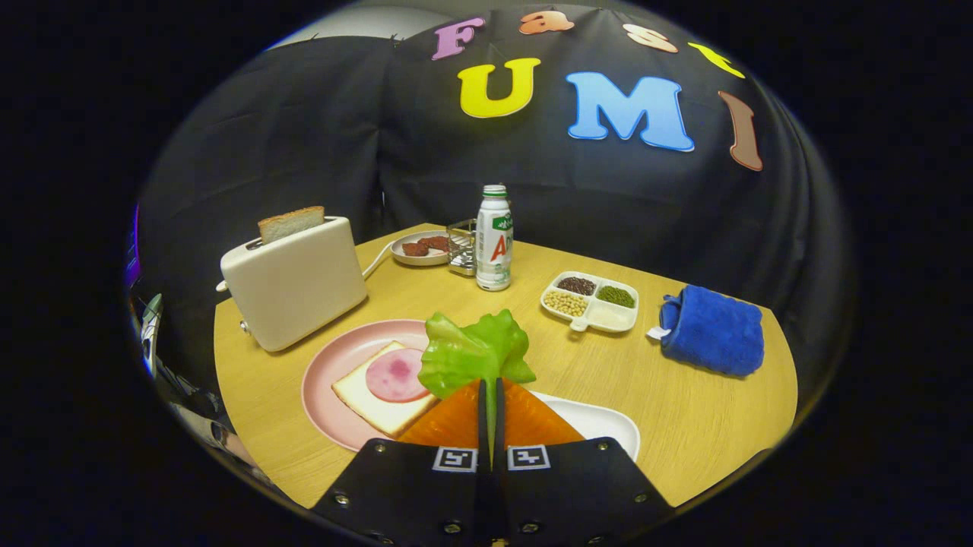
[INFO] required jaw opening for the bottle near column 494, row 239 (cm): 6.2
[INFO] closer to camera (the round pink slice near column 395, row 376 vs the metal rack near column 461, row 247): round pink slice
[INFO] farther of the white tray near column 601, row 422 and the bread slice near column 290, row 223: bread slice
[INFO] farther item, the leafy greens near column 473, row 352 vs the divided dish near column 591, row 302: divided dish
